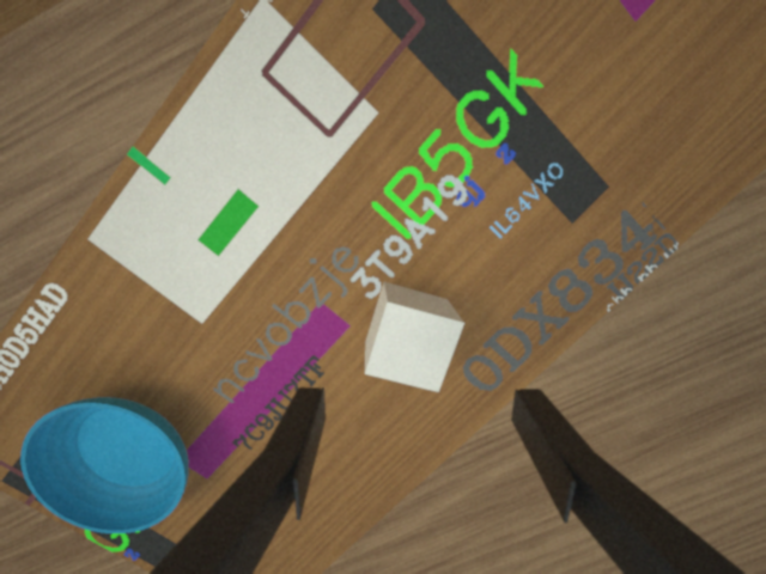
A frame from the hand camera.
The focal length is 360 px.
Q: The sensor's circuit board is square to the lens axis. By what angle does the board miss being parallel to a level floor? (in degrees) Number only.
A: 15
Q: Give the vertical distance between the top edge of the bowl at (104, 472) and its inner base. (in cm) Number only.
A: 2
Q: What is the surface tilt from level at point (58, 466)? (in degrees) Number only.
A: 50
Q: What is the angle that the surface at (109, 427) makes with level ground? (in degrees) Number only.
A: 0
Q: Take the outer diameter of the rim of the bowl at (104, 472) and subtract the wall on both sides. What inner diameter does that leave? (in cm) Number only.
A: 8
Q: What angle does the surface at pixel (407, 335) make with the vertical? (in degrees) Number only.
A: 90
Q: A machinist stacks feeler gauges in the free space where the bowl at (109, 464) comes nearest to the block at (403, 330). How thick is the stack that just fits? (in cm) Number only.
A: 11
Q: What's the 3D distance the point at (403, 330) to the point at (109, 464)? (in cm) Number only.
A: 20
